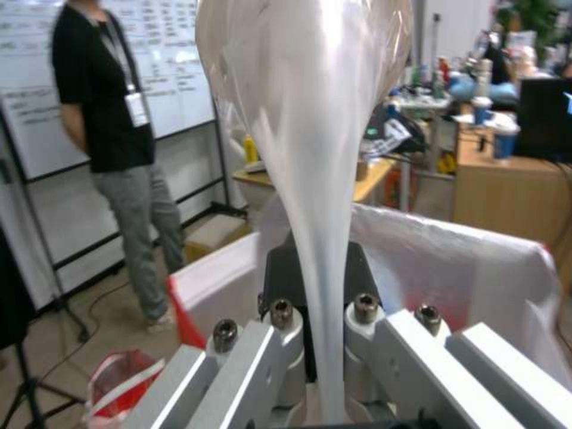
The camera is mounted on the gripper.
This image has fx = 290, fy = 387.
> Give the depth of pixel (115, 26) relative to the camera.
~139cm
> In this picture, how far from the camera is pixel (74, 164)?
~199cm
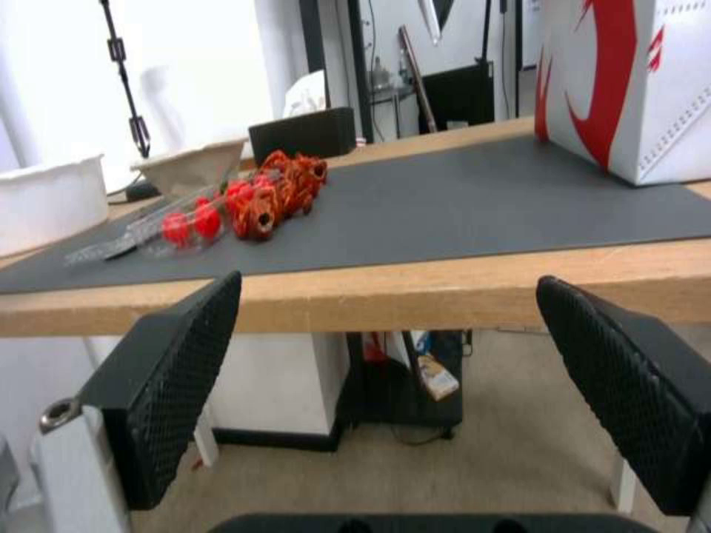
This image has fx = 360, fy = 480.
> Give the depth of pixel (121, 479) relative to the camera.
~7cm
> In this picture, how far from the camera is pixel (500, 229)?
~27cm
